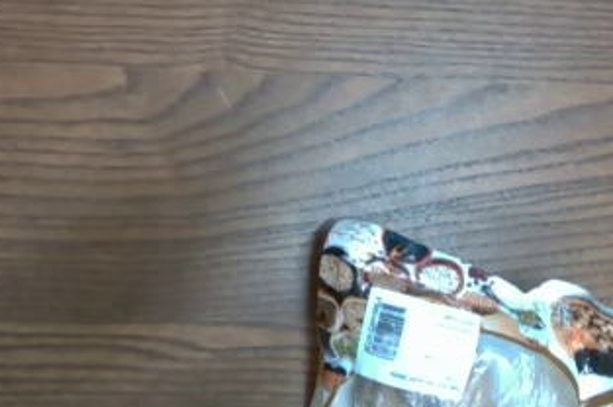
[request] Is the breadth of the white barcode label at (420, 333) smaller than 2.3 centimeters? True or false?
[reply] False
[request] Say the depth of the snack bag at (476, 372). Report lengths in cm.
[reply] 27.2
[request] how far between the snack bag at (476, 372) and the white barcode label at (420, 333)
Report lengths in cm.
[reply] 3.0
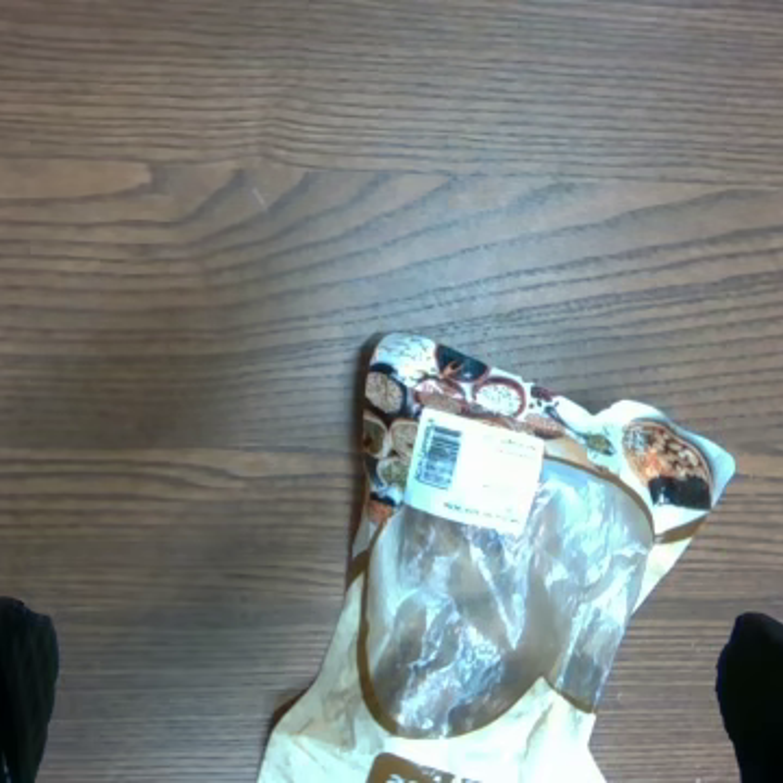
[request] Say the depth of the snack bag at (540, 503). Report lengths in cm.
[reply] 27.2
[request] how far between the snack bag at (540, 503) and the white barcode label at (477, 460)
Report lengths in cm.
[reply] 3.0
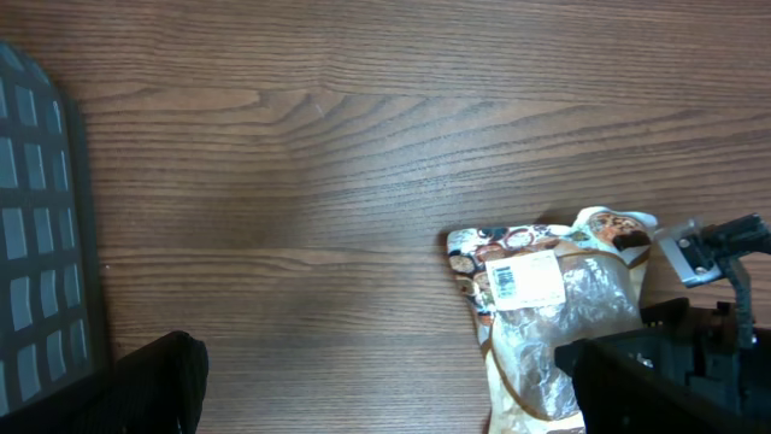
[request] Say the depth of the white barcode label at (525, 276). Report lengths in cm.
[reply] 29.4
[request] how far between the white barcode label at (525, 276) and the snack bag at (549, 276)
Report lengths in cm.
[reply] 1.8
